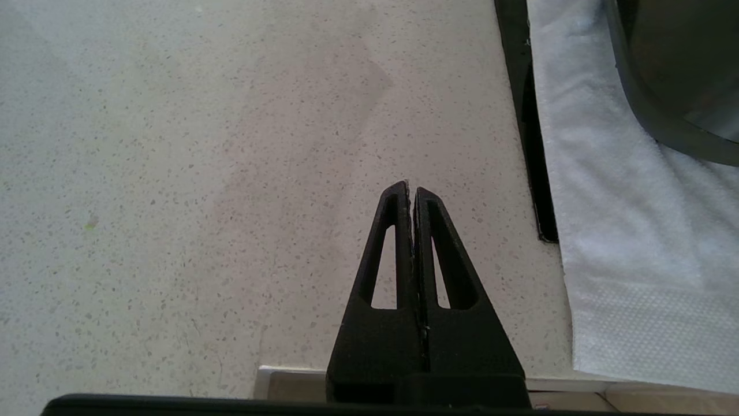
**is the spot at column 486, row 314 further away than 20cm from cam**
no

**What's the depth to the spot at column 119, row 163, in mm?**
340mm

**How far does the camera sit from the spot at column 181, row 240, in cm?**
29.9cm

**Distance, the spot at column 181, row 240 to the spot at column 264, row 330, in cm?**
10.3cm

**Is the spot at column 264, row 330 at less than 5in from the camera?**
no

